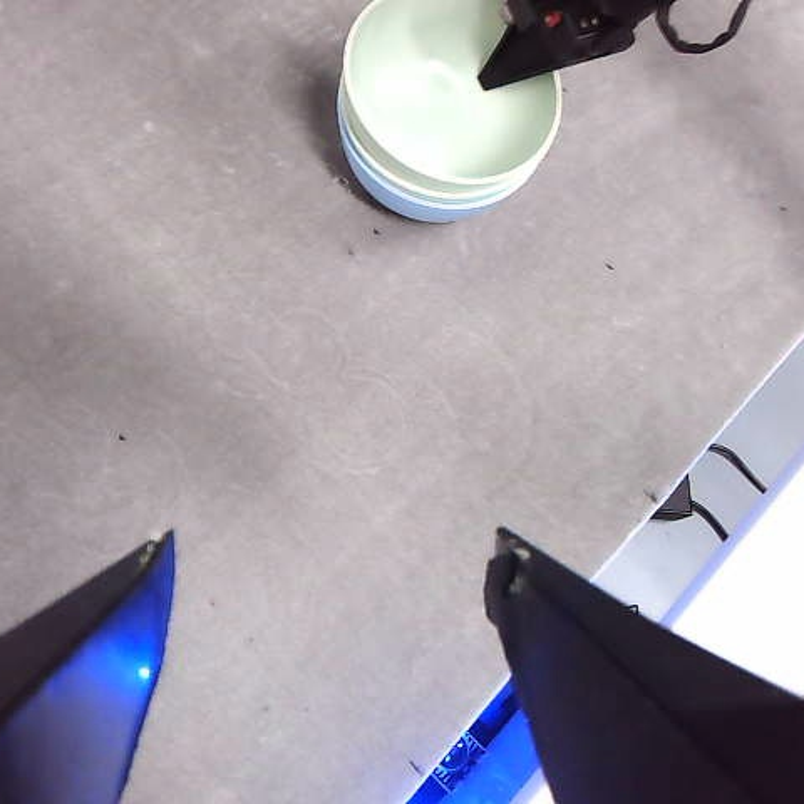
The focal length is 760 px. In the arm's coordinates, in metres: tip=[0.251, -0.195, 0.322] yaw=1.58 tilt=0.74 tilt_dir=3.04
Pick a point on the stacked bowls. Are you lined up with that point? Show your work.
Stacked bowls: at (432, 116)
Where the gripper would land if it went straight down: (279, 656)
Gap right in the picture ≈ 0.095 m
Gap up in the picture ≈ 0.343 m
Picture right, in the arm's axes = (cos(yaw), sin(yaw)) = (cos(1.58), sin(1.58)) = (-0.009, 1.000)
Picture up, in the arm's axes = (-sin(yaw), cos(yaw)) = (-1.000, -0.009)
Move = gap right × picture right + gap up × picture up = 0.095 × (-0.009, 1.000) + 0.343 × (-1.000, -0.009) = (-0.344, 0.092) m
Target = tip + move = (0.251, -0.195) + (-0.344, 0.092) = (-0.093, -0.103) m
Distance to move = √((-0.344)² + 0.092²) = 0.356 m
Lined up (within 0.02 m)? 0.356 ≥ 0.02, so no
